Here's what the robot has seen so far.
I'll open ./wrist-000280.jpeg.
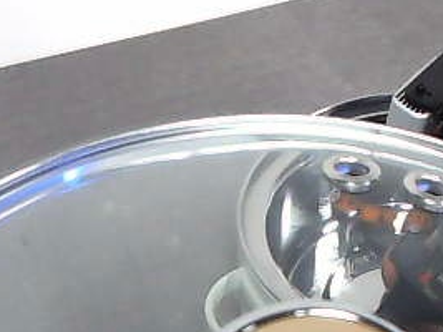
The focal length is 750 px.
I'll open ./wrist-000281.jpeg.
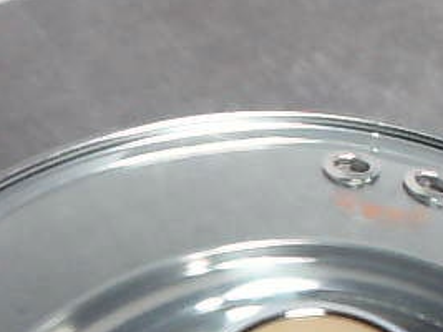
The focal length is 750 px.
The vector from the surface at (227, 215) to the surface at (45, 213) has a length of 4.4 centimetres.
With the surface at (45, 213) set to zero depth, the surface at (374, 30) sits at 41.5 centimetres.
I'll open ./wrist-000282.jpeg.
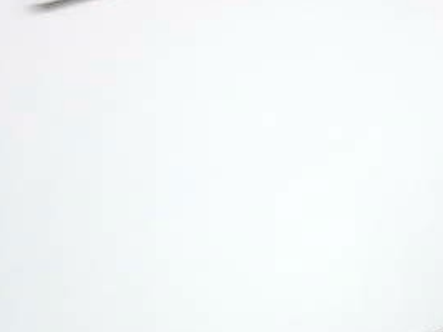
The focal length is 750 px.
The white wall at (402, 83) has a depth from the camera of 85.2 centimetres.
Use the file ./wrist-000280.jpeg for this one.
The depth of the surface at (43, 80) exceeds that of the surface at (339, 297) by 65.5 centimetres.
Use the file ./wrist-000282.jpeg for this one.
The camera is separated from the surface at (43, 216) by 83.8 centimetres.
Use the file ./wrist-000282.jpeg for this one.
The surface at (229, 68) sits 83.7 centimetres from the camera.
